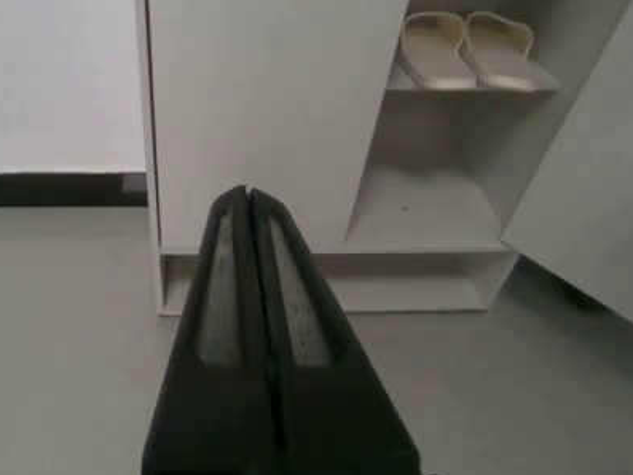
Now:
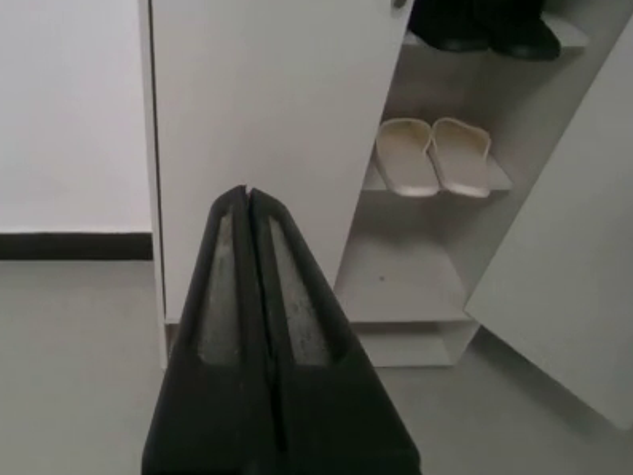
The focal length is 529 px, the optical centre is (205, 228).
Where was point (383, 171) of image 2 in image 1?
[410, 68]
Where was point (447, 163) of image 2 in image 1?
[483, 61]
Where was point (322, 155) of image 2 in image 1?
[346, 20]
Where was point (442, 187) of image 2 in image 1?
[480, 82]
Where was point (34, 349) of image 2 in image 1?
[14, 296]
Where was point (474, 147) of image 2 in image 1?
[513, 48]
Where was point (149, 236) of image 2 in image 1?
[143, 177]
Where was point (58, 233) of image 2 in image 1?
[42, 173]
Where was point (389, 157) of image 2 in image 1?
[416, 54]
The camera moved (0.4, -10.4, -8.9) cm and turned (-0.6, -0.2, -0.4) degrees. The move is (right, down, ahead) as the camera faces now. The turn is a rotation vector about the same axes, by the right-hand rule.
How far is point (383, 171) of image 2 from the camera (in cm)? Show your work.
Same point in image 1: (410, 68)
Lens distortion: small
Corrected for the turn = (410, 68) rotated by (0.6, 0.2, 0.4) degrees = (414, 63)
Disparity in y = 63 - 171 = -108 px
Pixels from centre = 63 - 228 = -165 px
Depth = (focal length * move down - pixels from centre * move ahead) / disparity = (529 * (-10.4) - (-165) * (-8.9)) / (-108) = (-5501.6 - 1468.5) / (-108) = -6970.1 / (-108) = 64.5 cm
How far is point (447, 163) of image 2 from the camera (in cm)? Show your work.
Same point in image 1: (483, 61)
Lens distortion: small
Corrected for the turn = (483, 61) rotated by (0.6, 0.2, 0.4) degrees = (487, 57)
Disparity in y = 57 - 163 = -106 px
Pixels from centre = 57 - 228 = -171 px
Depth = (focal length * move down - pixels from centre * move ahead) / disparity = (529 * (-10.4) - (-171) * (-8.9)) / (-106) = (-5501.6 - 1521.9) / (-106) = -7023.5 / (-106) = 66.3 cm
